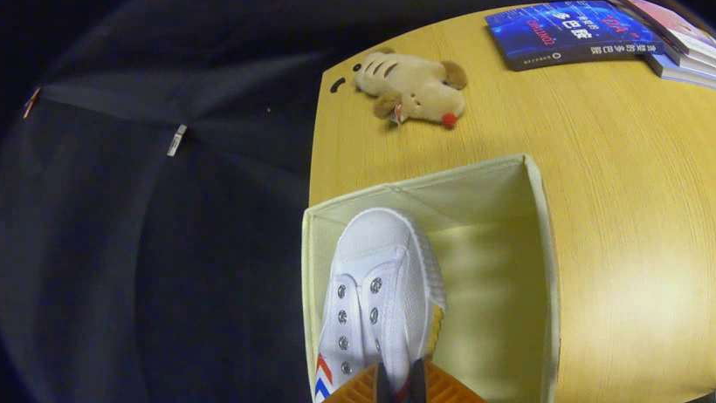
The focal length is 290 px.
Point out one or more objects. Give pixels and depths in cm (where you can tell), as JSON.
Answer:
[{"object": "open storage box", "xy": [547, 277]}, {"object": "wooden desk", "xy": [650, 216], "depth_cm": 18.8}, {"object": "plush toy", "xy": [409, 85], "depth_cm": 38.8}, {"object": "white shoe", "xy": [379, 287]}]

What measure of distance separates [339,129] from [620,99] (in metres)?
0.49

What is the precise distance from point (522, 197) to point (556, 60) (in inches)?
11.34

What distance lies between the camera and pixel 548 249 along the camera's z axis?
0.13 m

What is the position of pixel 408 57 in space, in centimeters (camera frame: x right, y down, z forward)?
(7.0, -28.6, 42.5)

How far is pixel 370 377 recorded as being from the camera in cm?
11.2

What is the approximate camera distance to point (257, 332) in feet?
2.64

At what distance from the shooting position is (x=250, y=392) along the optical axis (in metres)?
0.70

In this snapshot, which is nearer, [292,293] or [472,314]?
[472,314]

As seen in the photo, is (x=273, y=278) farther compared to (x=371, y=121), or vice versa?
(x=273, y=278)

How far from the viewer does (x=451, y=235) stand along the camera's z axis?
337 millimetres

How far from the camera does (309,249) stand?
10.06 inches

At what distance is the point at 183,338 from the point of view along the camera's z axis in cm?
64.6

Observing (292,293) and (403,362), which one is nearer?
(403,362)

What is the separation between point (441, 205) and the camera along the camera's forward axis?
9.92 inches

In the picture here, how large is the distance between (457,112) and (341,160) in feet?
0.77

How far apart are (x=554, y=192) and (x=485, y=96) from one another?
19.7 centimetres

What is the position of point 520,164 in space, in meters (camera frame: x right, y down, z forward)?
(0.099, -0.031, 0.157)
